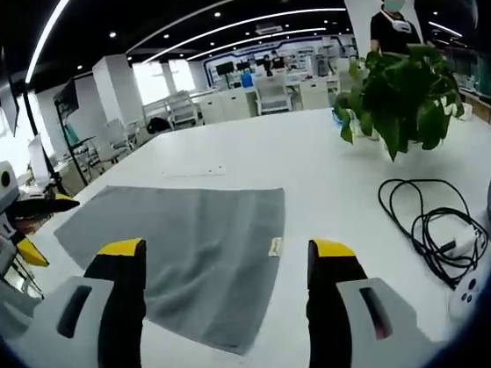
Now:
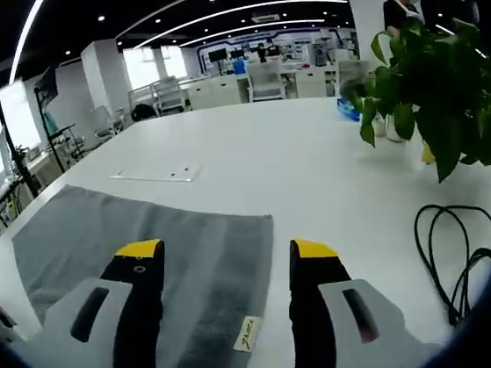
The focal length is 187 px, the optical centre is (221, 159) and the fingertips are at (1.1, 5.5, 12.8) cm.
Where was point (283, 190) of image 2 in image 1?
[289, 175]
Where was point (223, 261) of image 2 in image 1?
[253, 221]
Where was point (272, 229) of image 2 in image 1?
[284, 198]
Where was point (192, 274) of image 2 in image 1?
[233, 233]
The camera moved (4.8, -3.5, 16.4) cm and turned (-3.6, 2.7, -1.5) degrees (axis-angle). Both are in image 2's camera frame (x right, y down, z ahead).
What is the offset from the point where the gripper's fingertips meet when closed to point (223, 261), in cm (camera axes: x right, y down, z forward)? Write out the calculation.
Same point in image 1: (253, 221)
Lens distortion: too large to triangulate
Depth by eye ≈ 20.1 cm
Right of the camera ≈ 0.3 cm
Down from the camera ≈ 12.3 cm
From the fingertips = (right, down, depth) − fingertips = (0.3, 12.3, 20.1) − (1.1, 5.5, 12.8) = (-0.8, 6.8, 7.3) cm
Between the fingers? no
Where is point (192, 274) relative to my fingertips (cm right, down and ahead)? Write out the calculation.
Same point in image 1: (233, 233)
Lens distortion: too large to triangulate
Depth by eye ≈ 19.0 cm
Right of the camera ≈ -3.4 cm
Down from the camera ≈ 13.8 cm
From the fingertips = (right, down, depth) − fingertips = (-3.4, 13.8, 19.0) − (1.1, 5.5, 12.8) = (-4.5, 8.3, 6.2) cm
Between the fingers? no
